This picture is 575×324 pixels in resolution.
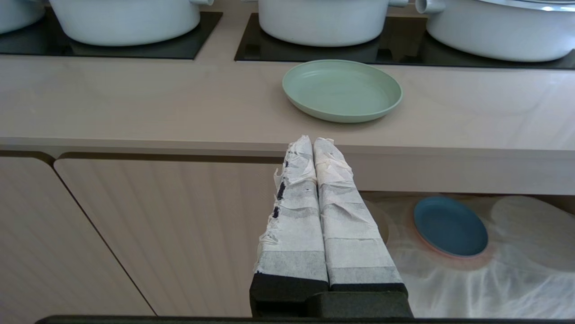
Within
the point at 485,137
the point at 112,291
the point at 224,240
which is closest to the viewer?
the point at 485,137

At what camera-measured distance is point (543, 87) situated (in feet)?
1.792

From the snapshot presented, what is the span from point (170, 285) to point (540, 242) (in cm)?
94.6

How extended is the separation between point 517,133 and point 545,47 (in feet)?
0.973

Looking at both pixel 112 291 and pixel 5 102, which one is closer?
pixel 5 102

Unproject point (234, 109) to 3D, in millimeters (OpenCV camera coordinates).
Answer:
(-87, -88, 464)

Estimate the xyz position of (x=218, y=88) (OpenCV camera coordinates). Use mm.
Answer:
(-122, -131, 508)

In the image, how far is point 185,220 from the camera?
0.512m

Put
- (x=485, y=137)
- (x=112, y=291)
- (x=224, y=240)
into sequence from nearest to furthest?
1. (x=485, y=137)
2. (x=224, y=240)
3. (x=112, y=291)

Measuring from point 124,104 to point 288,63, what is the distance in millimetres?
304

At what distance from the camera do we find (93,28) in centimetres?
62.0

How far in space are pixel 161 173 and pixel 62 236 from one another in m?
0.300

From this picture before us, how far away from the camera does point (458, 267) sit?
0.693 m

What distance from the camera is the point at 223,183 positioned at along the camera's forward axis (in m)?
0.452

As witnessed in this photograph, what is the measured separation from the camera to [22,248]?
1.939 ft

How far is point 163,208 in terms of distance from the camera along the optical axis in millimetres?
494

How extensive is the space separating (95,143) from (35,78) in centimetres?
26.7

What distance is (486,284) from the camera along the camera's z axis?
0.686m

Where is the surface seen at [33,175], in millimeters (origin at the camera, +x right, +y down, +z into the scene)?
(-404, 18, 457)

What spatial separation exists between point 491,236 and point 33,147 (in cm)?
99.6

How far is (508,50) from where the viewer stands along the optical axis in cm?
59.2

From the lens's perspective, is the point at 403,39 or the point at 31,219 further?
the point at 403,39
